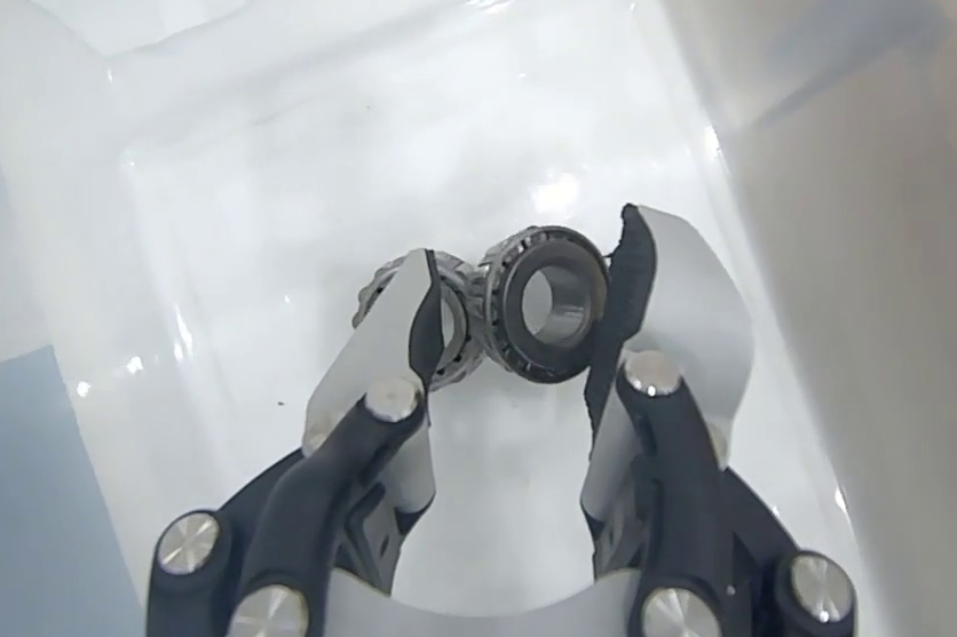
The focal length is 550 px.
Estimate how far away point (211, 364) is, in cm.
16.2
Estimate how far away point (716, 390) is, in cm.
9.3
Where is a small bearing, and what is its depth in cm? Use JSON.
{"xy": [542, 332], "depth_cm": 12.6}
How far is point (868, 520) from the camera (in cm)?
14.1
